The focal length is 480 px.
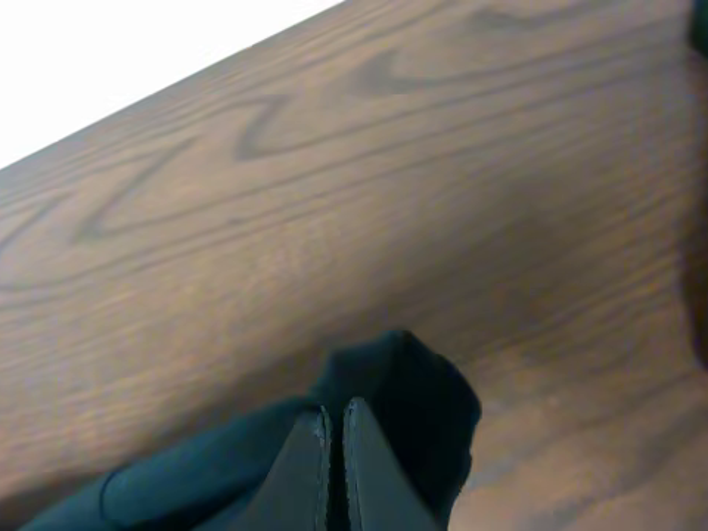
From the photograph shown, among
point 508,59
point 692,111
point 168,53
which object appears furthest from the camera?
point 168,53

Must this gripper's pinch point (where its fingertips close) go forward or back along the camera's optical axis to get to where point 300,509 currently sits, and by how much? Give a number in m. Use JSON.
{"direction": "back", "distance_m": 0.038}

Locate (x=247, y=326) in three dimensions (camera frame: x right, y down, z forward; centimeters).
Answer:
(-6.0, 3.4, 26.5)

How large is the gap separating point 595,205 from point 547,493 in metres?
0.128

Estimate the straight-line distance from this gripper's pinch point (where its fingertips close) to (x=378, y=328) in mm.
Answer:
145

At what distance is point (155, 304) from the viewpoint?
0.292 metres

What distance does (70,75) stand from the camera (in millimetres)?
338

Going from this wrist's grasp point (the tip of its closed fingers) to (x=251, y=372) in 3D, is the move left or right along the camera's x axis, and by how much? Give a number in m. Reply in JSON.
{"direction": "left", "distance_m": 0.051}

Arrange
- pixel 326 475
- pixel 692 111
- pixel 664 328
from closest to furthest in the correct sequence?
1. pixel 326 475
2. pixel 664 328
3. pixel 692 111

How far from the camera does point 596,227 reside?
222mm

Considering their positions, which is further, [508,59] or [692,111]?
[508,59]

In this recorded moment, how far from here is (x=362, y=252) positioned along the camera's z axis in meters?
0.257

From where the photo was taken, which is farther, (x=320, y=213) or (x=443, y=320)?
(x=320, y=213)

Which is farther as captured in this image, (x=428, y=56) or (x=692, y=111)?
(x=428, y=56)

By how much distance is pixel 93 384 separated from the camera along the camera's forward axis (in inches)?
11.25

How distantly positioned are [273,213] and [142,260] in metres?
0.097

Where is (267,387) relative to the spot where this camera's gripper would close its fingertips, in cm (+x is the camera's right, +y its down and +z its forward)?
(-4.1, 2.9, 15.3)

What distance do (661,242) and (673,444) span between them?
0.272 feet

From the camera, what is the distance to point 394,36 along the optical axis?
11.97 inches

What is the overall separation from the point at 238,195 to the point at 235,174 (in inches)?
0.64

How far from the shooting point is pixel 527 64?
0.264 metres

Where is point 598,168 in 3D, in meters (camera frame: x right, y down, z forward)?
(0.116, -0.046, 0.231)

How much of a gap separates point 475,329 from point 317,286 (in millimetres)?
85

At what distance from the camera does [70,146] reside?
37.9cm

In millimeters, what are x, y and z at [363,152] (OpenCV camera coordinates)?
(5, -66, 280)

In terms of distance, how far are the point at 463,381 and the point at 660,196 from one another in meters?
0.120

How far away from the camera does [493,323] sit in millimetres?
222
